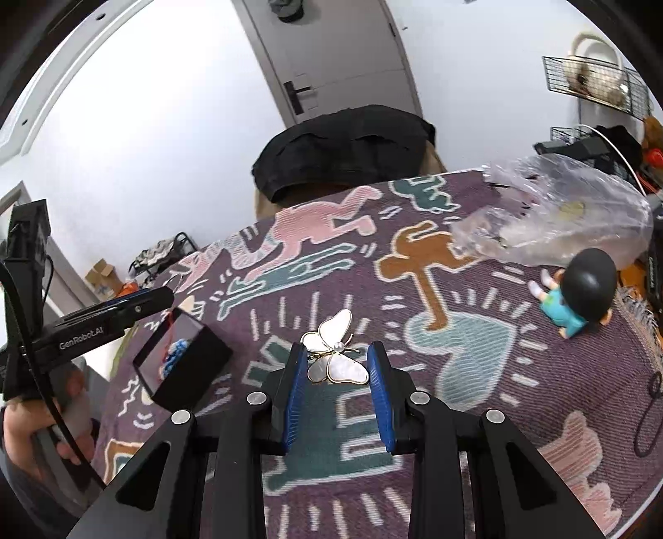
### Tell me the distance from the camera to the point at (x=481, y=313).
23.0 cm

### Which one is farther, camera-wise: the point at (x=153, y=342) or the point at (x=196, y=184)?
The point at (x=196, y=184)

### ok so the point at (x=401, y=316) and the point at (x=462, y=403), which one is further away from the camera in this shot
The point at (x=401, y=316)

### Of the point at (x=218, y=86) and the point at (x=204, y=270), which sits deeper in the scene?
The point at (x=218, y=86)

### If I drew a straight line from the point at (x=401, y=316) to the point at (x=204, y=270), how long would it be?
42.0 cm

### how far the point at (x=462, y=403) from the point at (x=196, y=184)
188.0 cm

